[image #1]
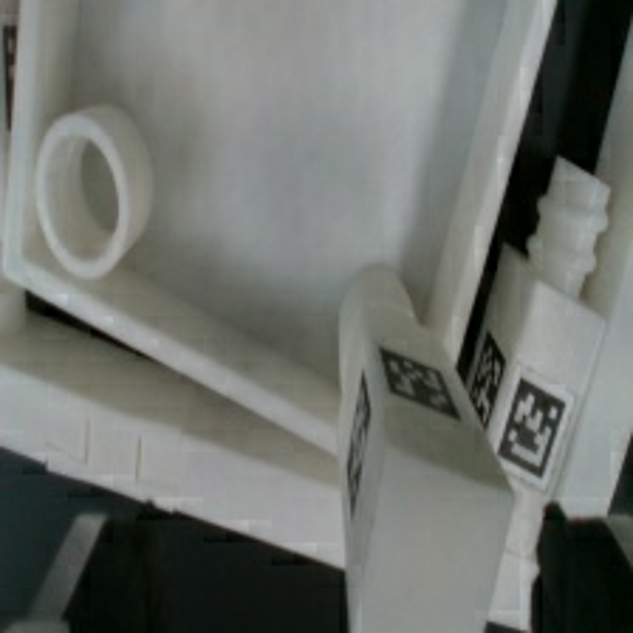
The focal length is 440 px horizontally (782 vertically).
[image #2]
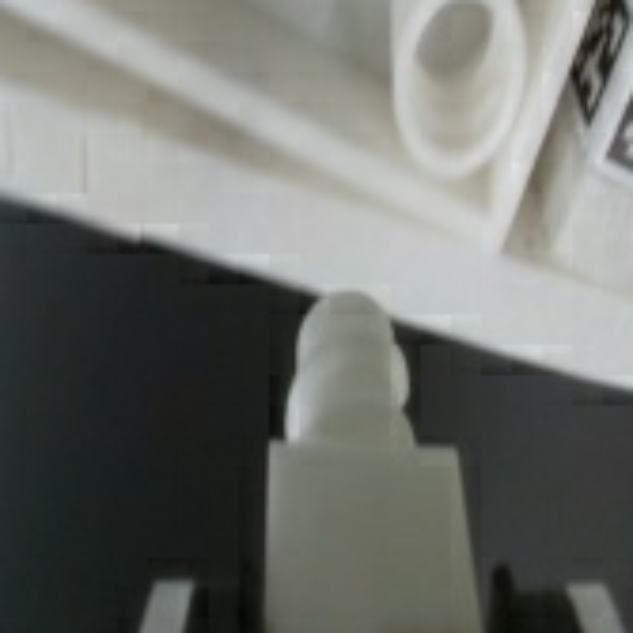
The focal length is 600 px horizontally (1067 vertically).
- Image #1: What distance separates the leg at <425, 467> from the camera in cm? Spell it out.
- ten centimetres
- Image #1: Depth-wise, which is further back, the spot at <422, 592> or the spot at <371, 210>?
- the spot at <371, 210>
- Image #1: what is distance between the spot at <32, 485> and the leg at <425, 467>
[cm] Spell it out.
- nineteen centimetres
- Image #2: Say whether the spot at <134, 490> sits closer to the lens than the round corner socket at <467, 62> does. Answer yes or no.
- no
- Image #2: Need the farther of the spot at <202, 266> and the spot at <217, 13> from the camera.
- the spot at <202, 266>
